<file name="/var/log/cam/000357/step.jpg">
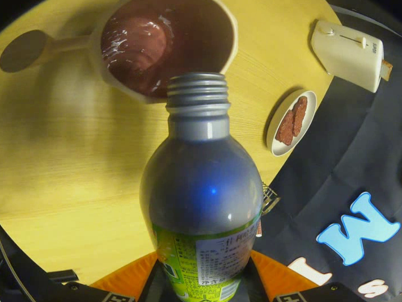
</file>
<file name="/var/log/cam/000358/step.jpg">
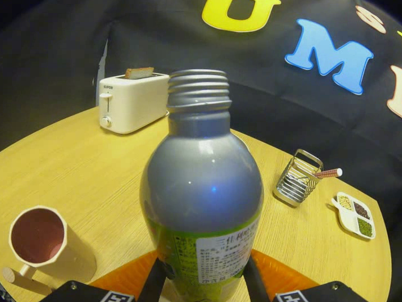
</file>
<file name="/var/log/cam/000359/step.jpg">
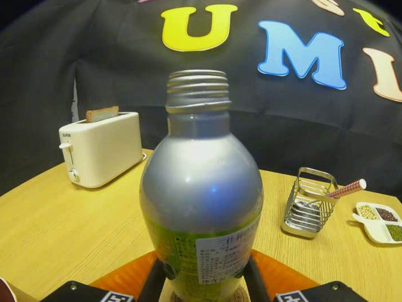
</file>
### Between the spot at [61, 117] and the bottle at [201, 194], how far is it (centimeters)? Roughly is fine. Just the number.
118

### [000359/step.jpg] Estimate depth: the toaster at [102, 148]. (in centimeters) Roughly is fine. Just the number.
41

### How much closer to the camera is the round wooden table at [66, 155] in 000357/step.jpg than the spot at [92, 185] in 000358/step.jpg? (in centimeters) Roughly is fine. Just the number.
15

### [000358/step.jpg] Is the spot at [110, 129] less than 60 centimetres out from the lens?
Yep.

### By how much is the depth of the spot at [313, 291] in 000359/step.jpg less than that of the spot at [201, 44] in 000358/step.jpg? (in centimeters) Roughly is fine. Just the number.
65

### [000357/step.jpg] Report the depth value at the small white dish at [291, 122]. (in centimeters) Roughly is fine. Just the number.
44

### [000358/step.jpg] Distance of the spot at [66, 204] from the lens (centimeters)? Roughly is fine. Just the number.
28

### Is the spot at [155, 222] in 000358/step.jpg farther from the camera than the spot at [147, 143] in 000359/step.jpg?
Nope.

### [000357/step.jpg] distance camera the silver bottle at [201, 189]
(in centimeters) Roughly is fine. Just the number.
7

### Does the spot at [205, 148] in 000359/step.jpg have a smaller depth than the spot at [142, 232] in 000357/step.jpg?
Yep.

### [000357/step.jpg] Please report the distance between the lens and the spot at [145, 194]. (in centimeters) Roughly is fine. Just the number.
8

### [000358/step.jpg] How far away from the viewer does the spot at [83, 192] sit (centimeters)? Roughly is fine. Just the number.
32

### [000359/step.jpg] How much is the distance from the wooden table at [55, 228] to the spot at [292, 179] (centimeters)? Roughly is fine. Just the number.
59

